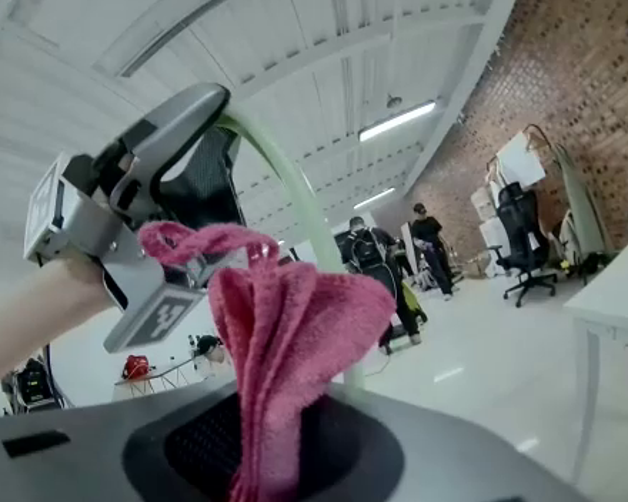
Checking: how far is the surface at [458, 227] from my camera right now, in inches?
175.8

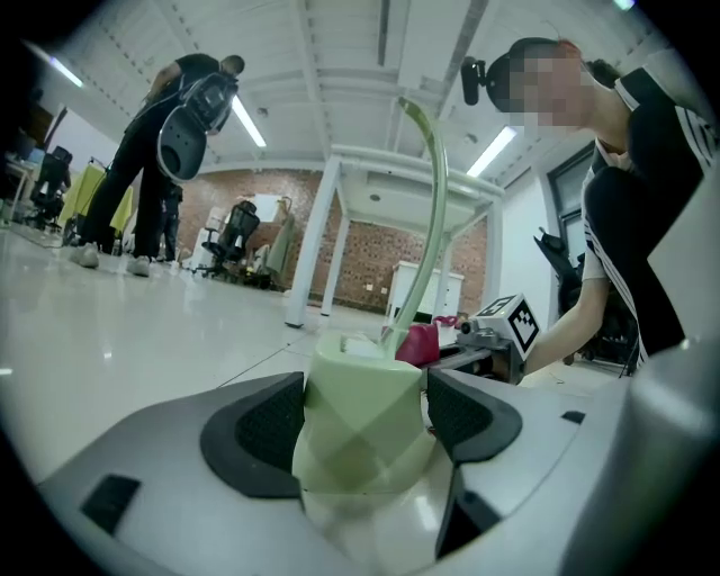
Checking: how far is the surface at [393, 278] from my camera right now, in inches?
106.9

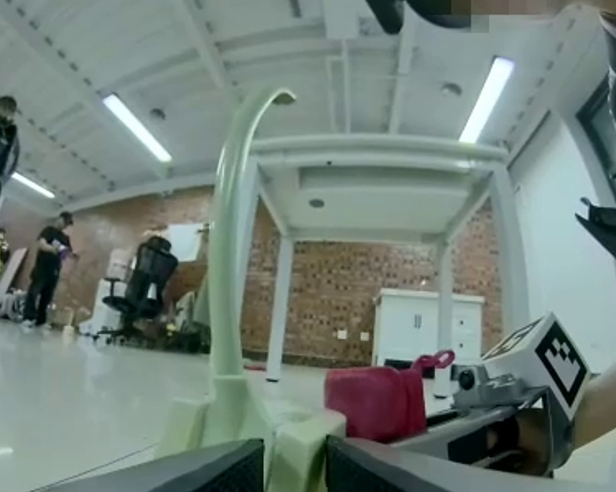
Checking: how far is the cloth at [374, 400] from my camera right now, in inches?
5.3

